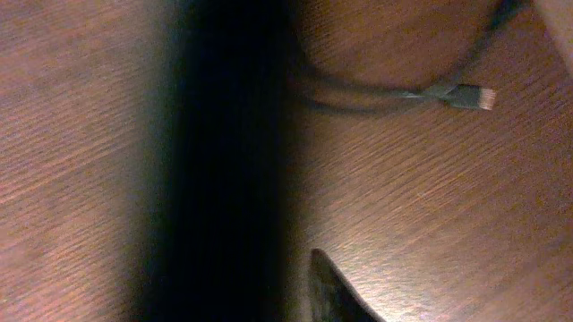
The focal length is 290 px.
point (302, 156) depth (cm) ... 18.1
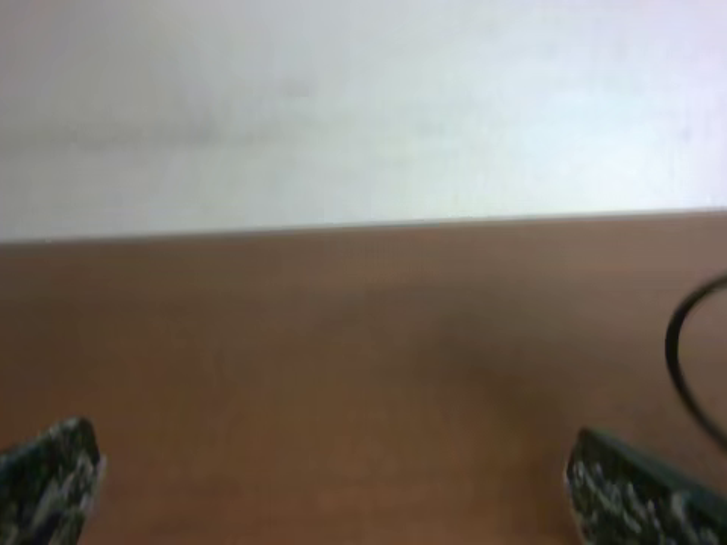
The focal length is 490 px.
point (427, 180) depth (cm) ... 60.4
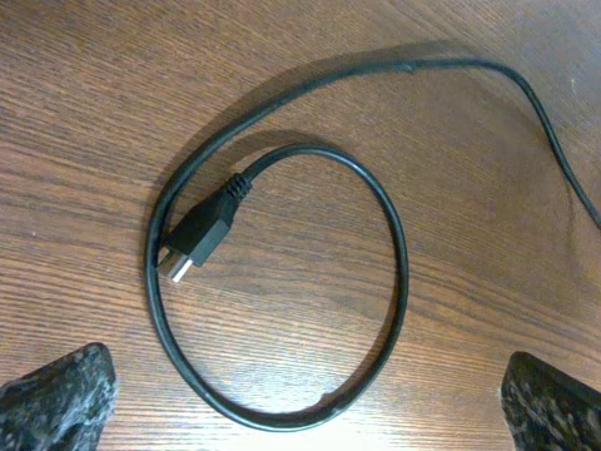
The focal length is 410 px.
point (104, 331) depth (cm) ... 16.2
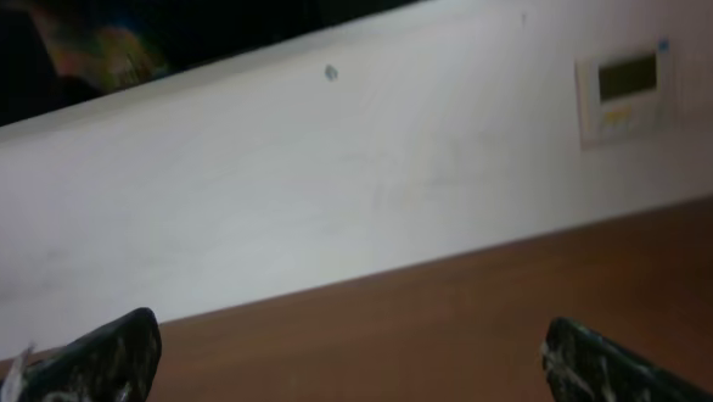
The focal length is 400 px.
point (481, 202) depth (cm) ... 63.4
